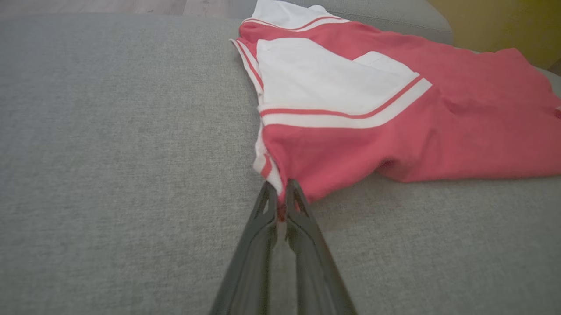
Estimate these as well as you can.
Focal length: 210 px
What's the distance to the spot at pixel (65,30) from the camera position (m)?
0.198 m

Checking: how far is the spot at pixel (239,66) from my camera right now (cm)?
18.7 cm

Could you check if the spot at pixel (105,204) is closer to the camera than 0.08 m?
no

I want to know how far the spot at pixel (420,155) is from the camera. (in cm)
13.9 cm

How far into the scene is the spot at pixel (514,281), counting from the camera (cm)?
11.8 cm

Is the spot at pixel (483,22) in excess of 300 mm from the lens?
yes

